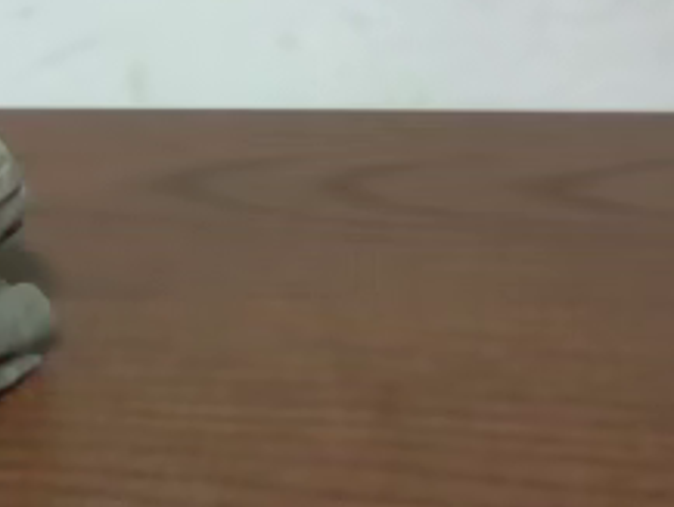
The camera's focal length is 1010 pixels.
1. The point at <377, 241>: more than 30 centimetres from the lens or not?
Yes.
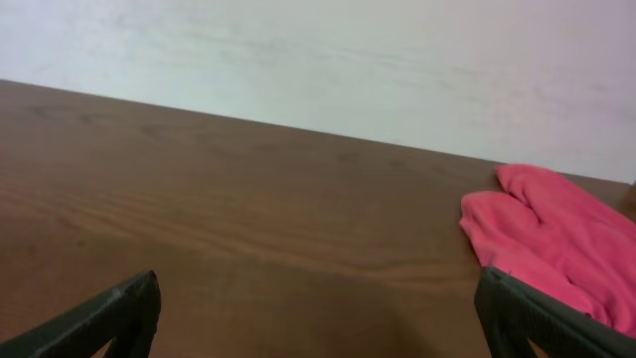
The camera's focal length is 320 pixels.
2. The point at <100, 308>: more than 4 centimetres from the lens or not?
Yes.
